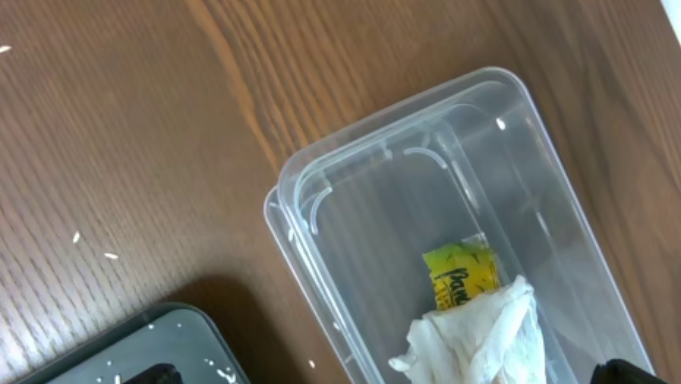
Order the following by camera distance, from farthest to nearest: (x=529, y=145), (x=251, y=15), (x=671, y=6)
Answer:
(x=671, y=6) → (x=251, y=15) → (x=529, y=145)

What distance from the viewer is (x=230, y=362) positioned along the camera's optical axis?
29.0 cm

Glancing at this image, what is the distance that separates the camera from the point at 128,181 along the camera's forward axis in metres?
0.297

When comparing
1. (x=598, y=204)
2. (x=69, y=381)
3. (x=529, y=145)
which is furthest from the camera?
(x=598, y=204)

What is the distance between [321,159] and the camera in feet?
0.700

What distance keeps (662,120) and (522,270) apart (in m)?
0.189

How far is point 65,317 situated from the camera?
11.17 inches

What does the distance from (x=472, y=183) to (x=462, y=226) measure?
1.22 inches

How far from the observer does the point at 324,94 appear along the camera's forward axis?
0.324 meters

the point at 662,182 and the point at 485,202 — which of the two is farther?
the point at 662,182

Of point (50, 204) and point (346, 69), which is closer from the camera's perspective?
point (50, 204)

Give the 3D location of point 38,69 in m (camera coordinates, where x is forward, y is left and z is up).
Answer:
(0.295, 0.173, 0.070)

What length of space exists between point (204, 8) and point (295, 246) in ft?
0.529

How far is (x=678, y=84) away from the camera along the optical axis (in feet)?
1.263

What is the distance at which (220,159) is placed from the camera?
1.009 ft

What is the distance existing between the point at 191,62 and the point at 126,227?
10.9cm

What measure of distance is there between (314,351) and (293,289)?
0.042 meters

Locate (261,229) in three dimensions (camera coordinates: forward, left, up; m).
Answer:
(0.308, 0.049, -0.024)

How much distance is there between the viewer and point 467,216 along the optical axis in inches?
13.06

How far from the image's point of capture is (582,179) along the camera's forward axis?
14.06 inches

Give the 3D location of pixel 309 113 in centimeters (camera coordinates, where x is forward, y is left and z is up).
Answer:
(32.1, 1.9, 5.1)

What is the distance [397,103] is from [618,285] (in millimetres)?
227
